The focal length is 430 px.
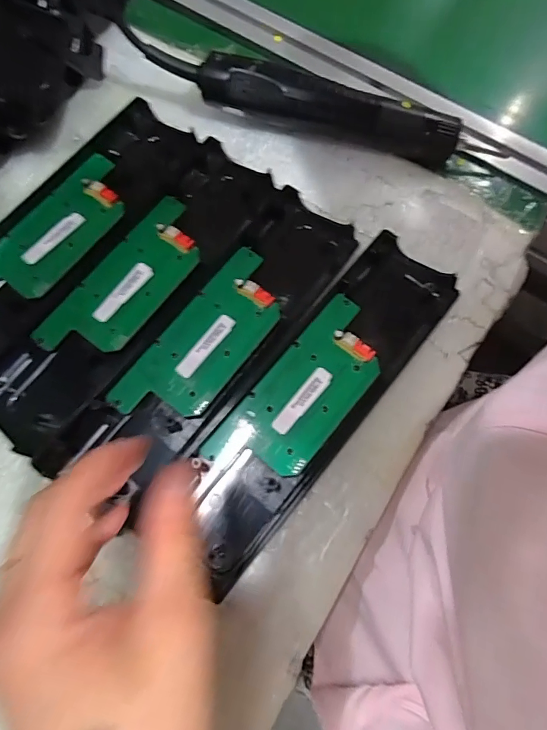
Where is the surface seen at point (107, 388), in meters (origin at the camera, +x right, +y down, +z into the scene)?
(-0.106, 0.015, 0.274)

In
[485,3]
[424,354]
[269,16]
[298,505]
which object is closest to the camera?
[298,505]

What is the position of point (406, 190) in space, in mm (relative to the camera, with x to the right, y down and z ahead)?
(102, -133, 329)

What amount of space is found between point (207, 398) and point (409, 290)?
154 mm

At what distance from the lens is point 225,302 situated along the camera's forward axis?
0.956 ft

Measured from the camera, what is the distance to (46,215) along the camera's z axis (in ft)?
1.006

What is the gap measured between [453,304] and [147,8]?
1.312ft

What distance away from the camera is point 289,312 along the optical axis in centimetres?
29.7

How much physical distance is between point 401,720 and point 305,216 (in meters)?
0.348

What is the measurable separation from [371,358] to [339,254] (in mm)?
82

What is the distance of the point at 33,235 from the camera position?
0.303 m

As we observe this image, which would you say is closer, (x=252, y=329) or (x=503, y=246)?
(x=252, y=329)

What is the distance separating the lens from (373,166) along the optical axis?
0.335 meters

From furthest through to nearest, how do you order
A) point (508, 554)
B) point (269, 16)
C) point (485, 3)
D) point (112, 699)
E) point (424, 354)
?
point (485, 3) → point (269, 16) → point (424, 354) → point (508, 554) → point (112, 699)

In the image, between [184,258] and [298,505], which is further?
[184,258]

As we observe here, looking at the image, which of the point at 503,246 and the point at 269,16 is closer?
the point at 503,246

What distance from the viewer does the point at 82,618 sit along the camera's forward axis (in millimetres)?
134

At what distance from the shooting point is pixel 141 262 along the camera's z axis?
29.9cm

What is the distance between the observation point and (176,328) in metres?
0.286

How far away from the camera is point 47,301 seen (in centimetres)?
29.1

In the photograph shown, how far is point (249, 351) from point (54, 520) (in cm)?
15.8

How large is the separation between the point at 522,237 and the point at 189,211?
0.817 ft

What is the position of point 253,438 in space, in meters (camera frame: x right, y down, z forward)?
(-0.012, 0.044, 0.267)
